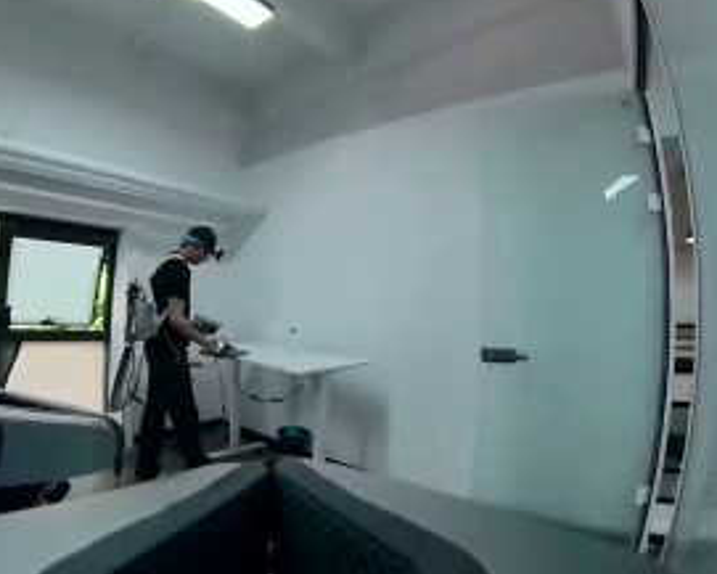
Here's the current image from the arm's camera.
[INFO] depth at the surface at column 146, row 136: 2.72 meters.
[INFO] z offset the surface at column 165, row 451 from the surface at column 612, row 300: 0.90 meters.
[INFO] the surface at column 519, row 93 camera depth: 2.17 meters.
[INFO] estimated depth of the surface at column 6, row 91: 1.82 meters.
[INFO] the surface at column 146, row 136 ↔ the surface at column 519, row 93 distance: 2.64 meters.
[INFO] sensor-to-surface at column 588, row 3 distance: 1.98 meters.
[INFO] the surface at column 332, row 83 depth (from camera): 2.99 meters.
